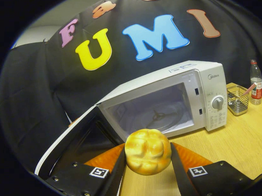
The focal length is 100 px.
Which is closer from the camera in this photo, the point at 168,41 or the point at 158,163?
the point at 158,163

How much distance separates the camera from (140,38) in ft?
1.72

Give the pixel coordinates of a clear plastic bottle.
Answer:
(257, 81)

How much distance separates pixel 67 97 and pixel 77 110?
157mm

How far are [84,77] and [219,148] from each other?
2.840 feet

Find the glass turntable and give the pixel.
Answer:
(162, 117)

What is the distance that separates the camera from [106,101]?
28.2 cm

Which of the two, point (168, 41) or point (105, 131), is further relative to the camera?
point (168, 41)

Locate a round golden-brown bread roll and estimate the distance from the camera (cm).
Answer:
(147, 155), 9.9 cm

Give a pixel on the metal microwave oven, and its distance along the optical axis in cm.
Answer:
(165, 96), 50.5 cm

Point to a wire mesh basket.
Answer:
(237, 100)

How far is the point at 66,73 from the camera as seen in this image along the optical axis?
741 mm

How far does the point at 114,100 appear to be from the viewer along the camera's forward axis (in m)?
0.27

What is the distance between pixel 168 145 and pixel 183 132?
0.721 ft

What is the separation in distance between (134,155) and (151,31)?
0.66 meters

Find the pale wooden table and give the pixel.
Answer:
[244,144]

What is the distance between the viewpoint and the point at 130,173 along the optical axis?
0.25 m

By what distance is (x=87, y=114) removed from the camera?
268 millimetres

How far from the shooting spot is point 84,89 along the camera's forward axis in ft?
2.44

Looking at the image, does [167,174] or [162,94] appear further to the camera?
[162,94]

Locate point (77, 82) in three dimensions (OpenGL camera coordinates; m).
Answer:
(-0.422, 0.146, -0.738)

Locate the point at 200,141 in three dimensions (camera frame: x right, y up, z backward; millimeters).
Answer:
(207, -153, -238)

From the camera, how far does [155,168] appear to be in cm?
8.9
